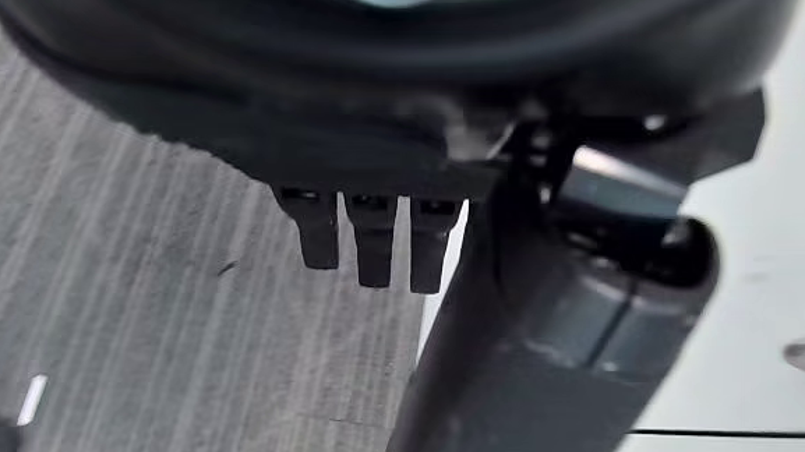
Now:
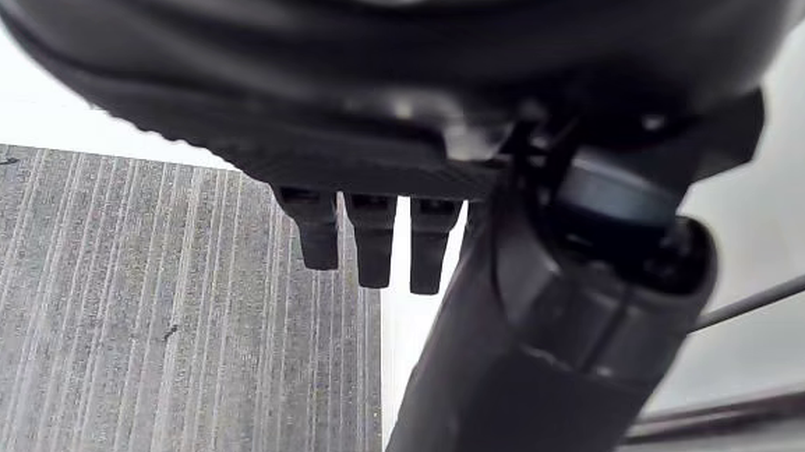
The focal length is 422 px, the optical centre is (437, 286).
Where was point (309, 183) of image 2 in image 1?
on the gripper
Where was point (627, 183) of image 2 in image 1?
moved
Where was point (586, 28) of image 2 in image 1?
on the gripper
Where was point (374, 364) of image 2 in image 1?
[412, 345]
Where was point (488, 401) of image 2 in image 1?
on the gripper
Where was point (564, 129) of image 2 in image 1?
on the gripper
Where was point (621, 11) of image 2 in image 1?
on the gripper
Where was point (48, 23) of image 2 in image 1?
on the gripper
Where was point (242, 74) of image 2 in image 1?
on the gripper
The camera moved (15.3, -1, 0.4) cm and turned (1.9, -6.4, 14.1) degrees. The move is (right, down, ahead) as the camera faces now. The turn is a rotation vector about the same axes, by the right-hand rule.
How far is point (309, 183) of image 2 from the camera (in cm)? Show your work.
Match in image 1: it moves with the camera, so can't triangulate
Depth ~ 8.2 cm
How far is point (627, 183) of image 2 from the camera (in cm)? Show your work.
Match in image 1: it moved, so can't triangulate
Depth ~ 5.0 cm
